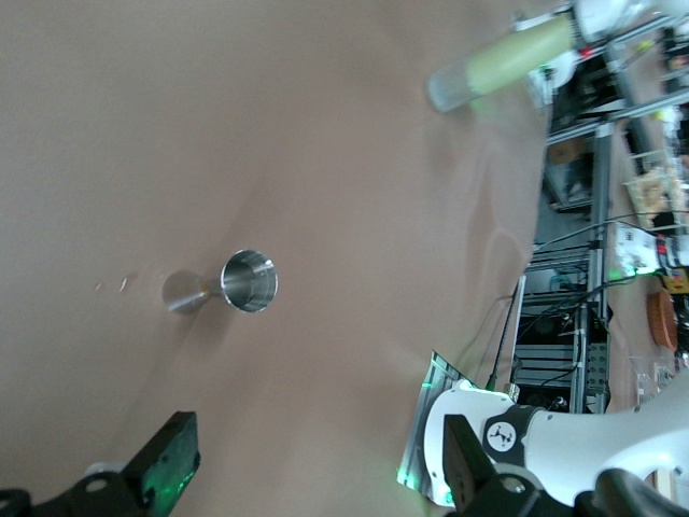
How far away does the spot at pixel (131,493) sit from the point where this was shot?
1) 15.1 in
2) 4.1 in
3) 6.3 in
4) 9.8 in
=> 2
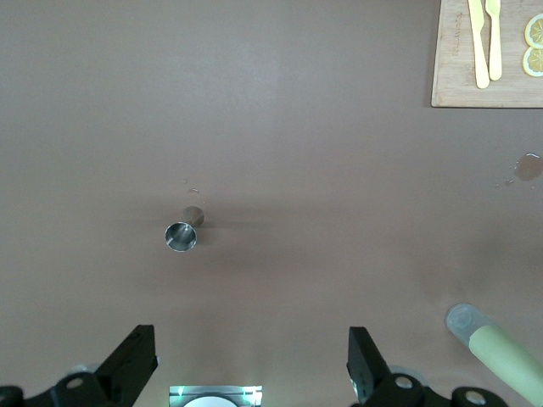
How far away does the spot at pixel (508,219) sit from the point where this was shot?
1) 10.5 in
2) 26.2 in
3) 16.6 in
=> 2
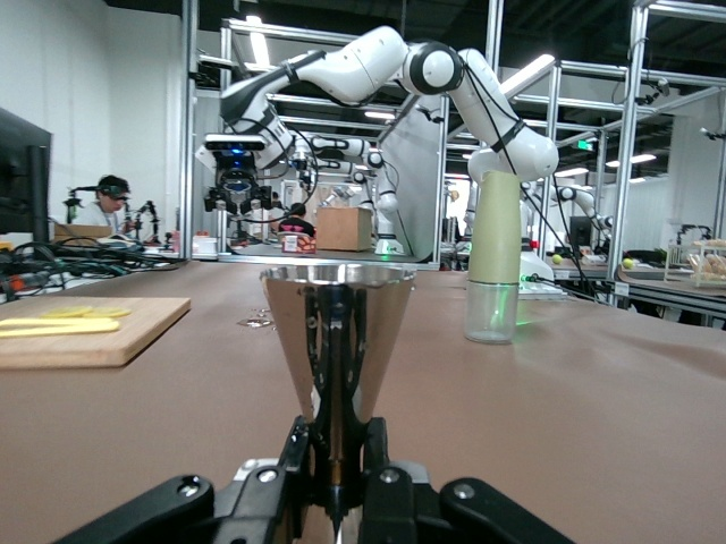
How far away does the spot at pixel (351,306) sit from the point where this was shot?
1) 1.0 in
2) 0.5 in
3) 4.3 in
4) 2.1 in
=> 3
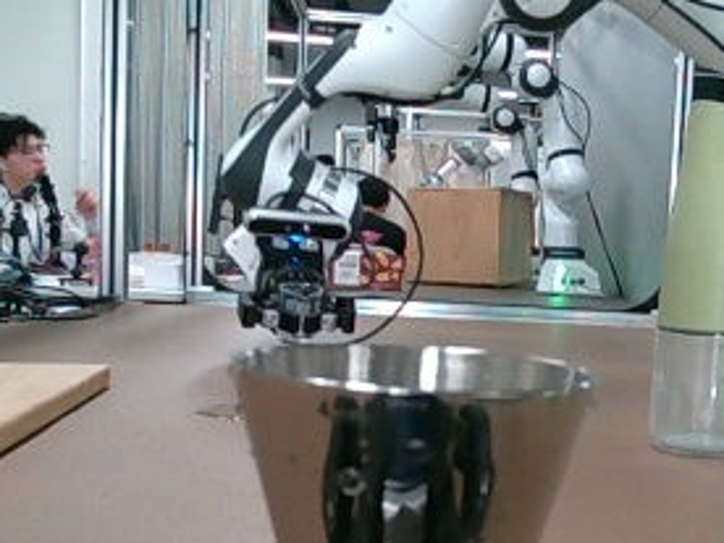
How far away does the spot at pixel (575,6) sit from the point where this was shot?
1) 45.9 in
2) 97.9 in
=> 1
